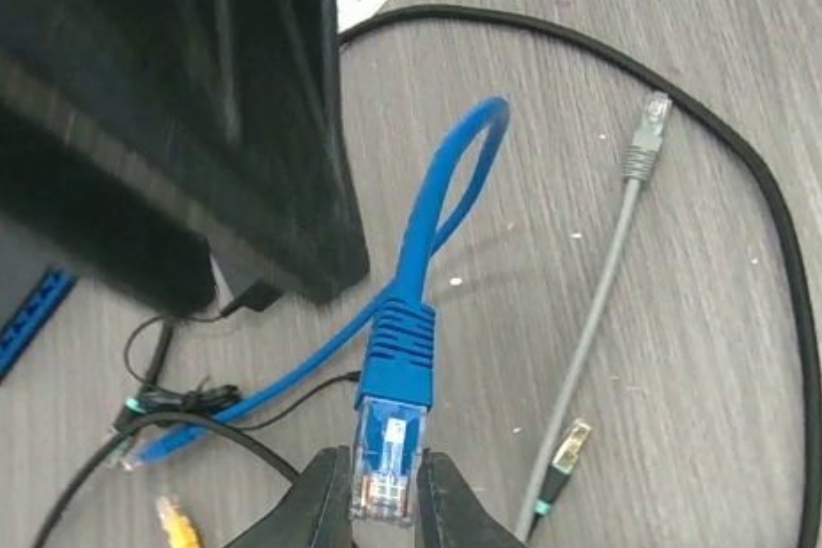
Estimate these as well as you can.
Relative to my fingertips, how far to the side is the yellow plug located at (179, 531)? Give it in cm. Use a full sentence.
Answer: The TCP must translate sideways to align with the yellow plug located at (179, 531), by 10.9 cm to the left.
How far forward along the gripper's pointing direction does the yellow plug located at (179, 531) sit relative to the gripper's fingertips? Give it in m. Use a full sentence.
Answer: The forward distance from the fingertips along the gripper's pointing direction to the yellow plug located at (179, 531) is 0.116 m.
